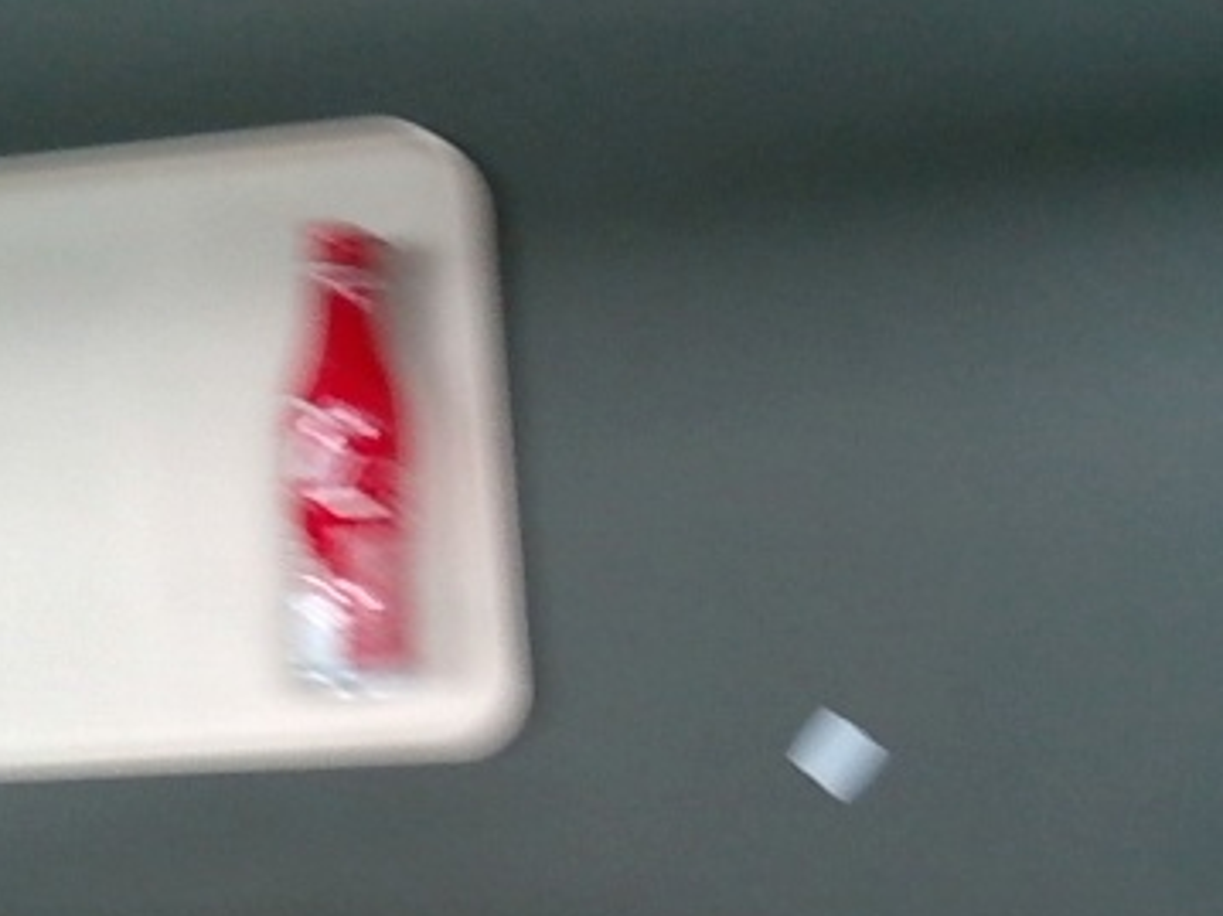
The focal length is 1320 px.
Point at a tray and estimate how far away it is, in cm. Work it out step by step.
Position in the image: (39, 355)
Edges: (55, 155), (117, 775)
Span in pixels = √((117 − 55)² + (775 − 155)²) = 623 px
True span ≈ 27.6 cm
Depth = focal length × true span / span in pixels = 1320 × 27.6 / 623 = 58.5 cm
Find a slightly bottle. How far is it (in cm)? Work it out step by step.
Position in the image: (349, 601)
Edges: (335, 225), (352, 691)
Span in pixels = √((352 − 335)² + (691 − 225)²) = 466 px
True span ≈ 19.1 cm
Depth = focal length × true span / span in pixels = 1320 × 19.1 / 466 = 54.1 cm
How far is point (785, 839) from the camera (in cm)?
58.3
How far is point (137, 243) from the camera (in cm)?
56.9
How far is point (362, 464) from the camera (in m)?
0.53
